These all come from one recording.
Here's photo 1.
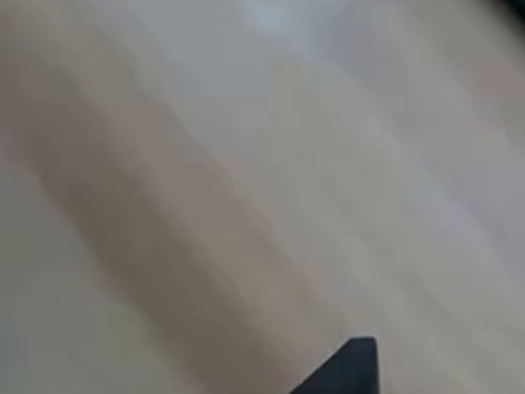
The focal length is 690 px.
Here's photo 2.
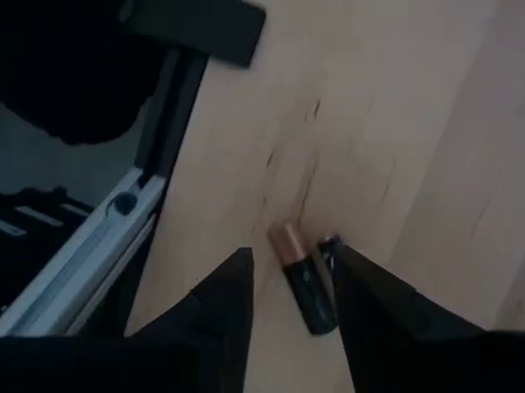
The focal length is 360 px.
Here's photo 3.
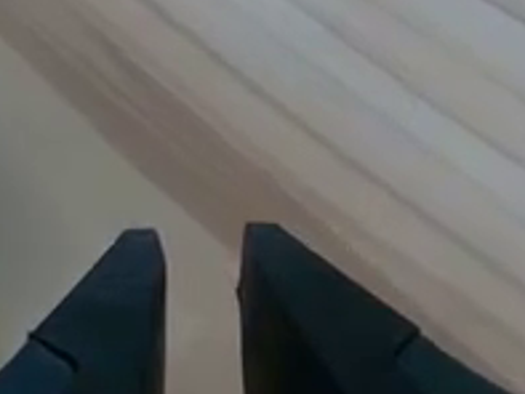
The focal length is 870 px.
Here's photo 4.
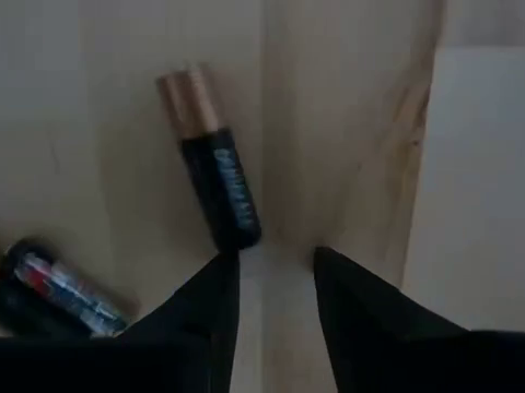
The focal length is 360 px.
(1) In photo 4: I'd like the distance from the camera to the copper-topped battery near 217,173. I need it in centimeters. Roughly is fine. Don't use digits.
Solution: nine centimetres
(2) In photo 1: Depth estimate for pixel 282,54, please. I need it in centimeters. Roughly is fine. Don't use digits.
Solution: thirty centimetres
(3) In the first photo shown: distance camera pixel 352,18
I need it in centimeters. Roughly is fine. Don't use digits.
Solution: thirty-three centimetres
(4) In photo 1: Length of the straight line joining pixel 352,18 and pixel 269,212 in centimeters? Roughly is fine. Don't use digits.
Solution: thirteen centimetres
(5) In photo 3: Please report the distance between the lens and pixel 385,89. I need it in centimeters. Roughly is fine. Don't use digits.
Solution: twenty-nine centimetres
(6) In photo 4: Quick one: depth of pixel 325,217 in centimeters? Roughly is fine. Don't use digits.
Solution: eleven centimetres
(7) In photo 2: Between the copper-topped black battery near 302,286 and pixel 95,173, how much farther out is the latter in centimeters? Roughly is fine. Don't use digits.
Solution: three centimetres
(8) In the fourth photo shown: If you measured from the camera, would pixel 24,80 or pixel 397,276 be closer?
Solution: pixel 24,80
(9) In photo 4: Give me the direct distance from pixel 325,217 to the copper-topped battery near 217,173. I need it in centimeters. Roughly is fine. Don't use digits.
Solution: four centimetres
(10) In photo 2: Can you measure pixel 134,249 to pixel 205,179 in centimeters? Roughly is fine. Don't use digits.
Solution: five centimetres
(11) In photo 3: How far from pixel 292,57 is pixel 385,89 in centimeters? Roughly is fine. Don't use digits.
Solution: three centimetres
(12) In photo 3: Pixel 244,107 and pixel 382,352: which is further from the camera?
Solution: pixel 244,107
